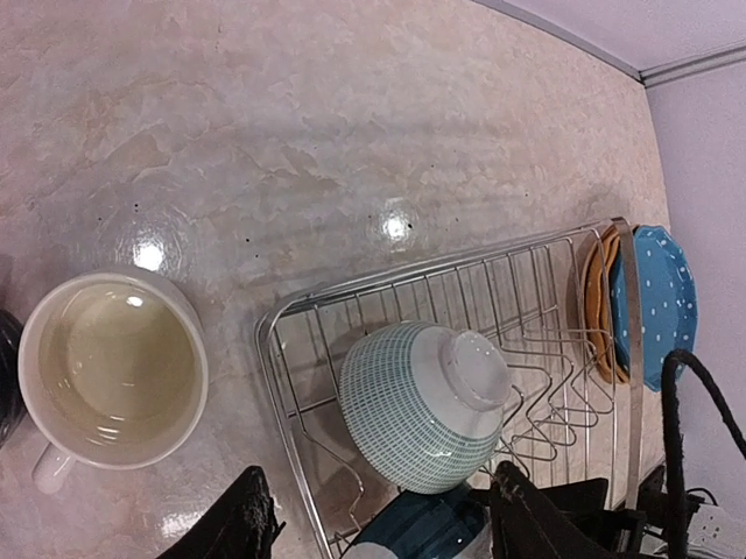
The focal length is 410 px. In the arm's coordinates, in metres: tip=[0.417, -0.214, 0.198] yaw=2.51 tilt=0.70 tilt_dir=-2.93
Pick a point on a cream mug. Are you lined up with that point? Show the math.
Cream mug: at (112, 360)
Spot straight below the gripper: (238, 371)
Error right in the picture ≈ -0.084 m
Error up in the picture ≈ 0.010 m
Picture right, in the arm's axes = (cos(yaw), sin(yaw)) = (cos(2.51), sin(2.51)) = (-0.807, 0.590)
Picture up, in the arm's axes = (-sin(yaw), cos(yaw)) = (-0.590, -0.807)
Move = error right × picture right + error up × picture up = -0.084 × (-0.807, 0.590) + 0.010 × (-0.590, -0.807) = (0.062, -0.058) m
Target = tip + move = (0.417, -0.214) + (0.062, -0.058) = (0.479, -0.272) m
Distance to move = √(0.062² + (-0.058)²) = 0.085 m
Lined up (within 0.02 m)? 0.085 ≥ 0.02, so no
